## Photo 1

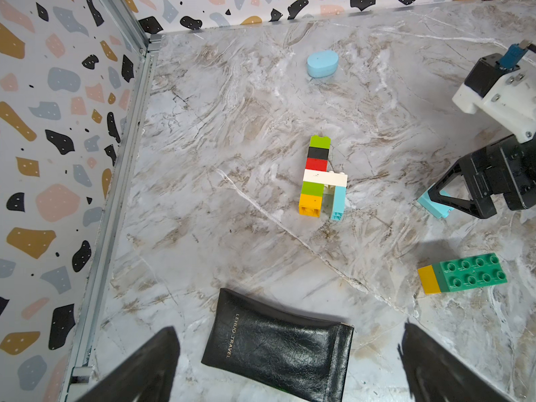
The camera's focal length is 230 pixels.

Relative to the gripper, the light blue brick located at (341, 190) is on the right.
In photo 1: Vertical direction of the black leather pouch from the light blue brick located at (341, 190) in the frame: down
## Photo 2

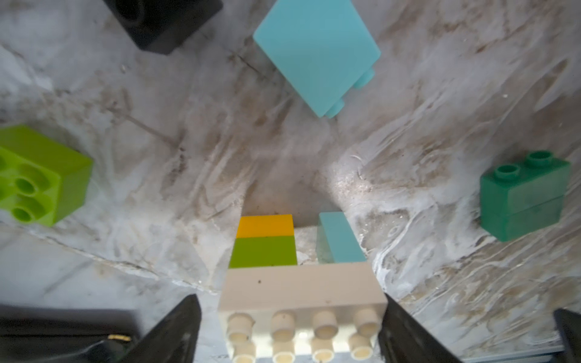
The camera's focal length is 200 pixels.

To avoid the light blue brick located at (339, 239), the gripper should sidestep left.
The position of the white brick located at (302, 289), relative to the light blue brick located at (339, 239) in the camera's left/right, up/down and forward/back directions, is 2 centimetres left, 1 centimetre down and 3 centimetres back.
